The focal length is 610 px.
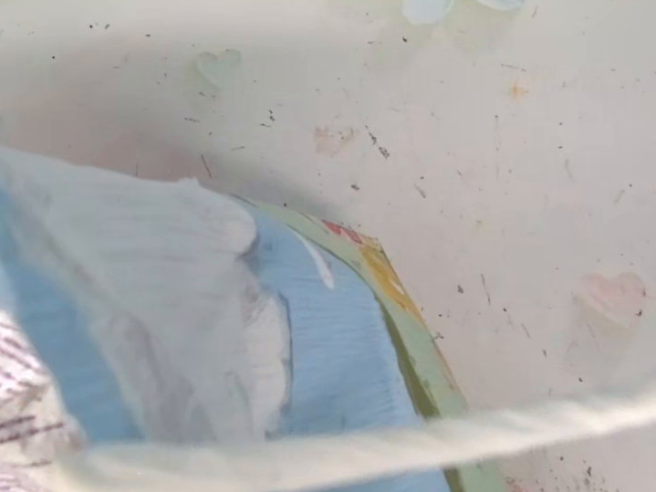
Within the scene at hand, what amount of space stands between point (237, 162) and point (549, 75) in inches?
8.95

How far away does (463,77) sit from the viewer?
1.530 ft

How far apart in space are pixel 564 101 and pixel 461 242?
0.129m

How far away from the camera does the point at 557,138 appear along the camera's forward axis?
0.449 meters

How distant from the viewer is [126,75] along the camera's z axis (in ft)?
1.476

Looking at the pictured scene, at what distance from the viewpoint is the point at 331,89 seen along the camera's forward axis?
45.5cm

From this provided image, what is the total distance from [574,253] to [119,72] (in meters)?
0.333

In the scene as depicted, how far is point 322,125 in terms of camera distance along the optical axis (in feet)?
1.447

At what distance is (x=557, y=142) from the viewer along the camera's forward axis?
44.7cm

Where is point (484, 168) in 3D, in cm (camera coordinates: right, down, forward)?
(10.0, -4.7, 43.5)

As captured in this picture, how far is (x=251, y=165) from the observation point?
424 mm

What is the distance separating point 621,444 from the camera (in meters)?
0.367

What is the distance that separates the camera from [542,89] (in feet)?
1.527

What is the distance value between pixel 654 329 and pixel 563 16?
0.226 meters

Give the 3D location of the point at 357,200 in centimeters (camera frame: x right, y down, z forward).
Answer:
(1.6, -2.7, 41.8)

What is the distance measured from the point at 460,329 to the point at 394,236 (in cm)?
6.7

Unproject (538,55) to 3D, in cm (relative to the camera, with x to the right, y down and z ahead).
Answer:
(14.5, -12.6, 47.9)

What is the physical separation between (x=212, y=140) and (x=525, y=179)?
21.1 cm
